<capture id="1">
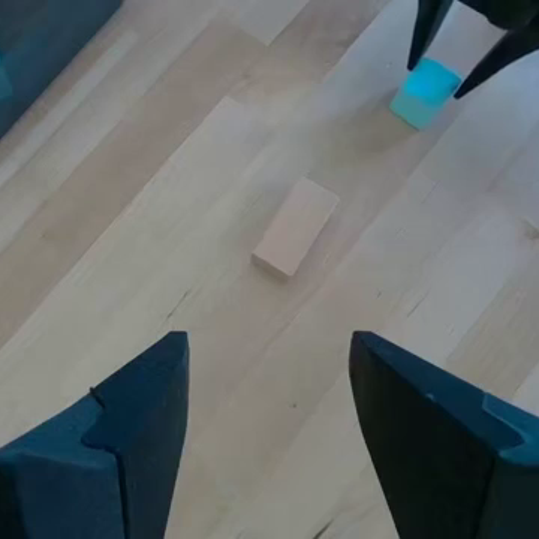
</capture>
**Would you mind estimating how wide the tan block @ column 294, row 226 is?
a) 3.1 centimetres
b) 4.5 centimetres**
a) 3.1 centimetres

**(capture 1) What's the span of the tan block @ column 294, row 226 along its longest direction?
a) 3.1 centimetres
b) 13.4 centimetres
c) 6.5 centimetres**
c) 6.5 centimetres

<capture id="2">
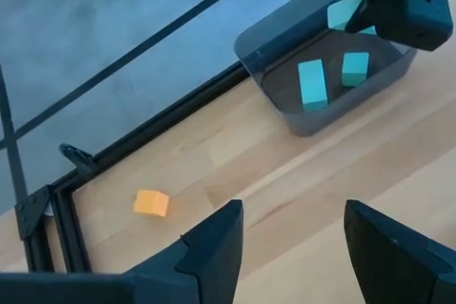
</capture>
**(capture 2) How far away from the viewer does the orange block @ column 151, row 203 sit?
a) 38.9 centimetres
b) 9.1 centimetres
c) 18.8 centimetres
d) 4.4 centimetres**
a) 38.9 centimetres

